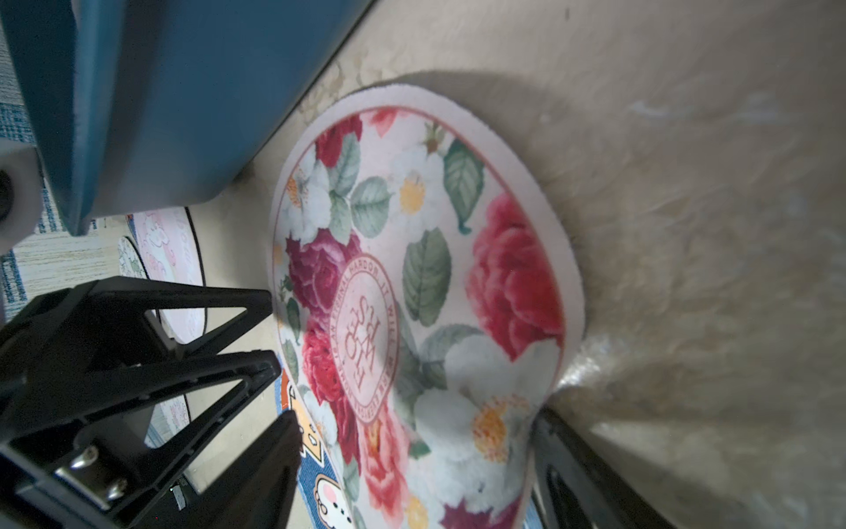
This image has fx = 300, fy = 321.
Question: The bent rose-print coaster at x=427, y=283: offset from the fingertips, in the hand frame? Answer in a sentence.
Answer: To touch the bent rose-print coaster at x=427, y=283, the robot must shift its gripper 0.2 cm right, 4.0 cm up and 2.0 cm forward.

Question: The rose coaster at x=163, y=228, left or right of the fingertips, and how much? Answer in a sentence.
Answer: To line the gripper up with the rose coaster at x=163, y=228, it needs to move 22.6 cm left.

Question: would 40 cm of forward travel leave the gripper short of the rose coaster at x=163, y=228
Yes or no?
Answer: no

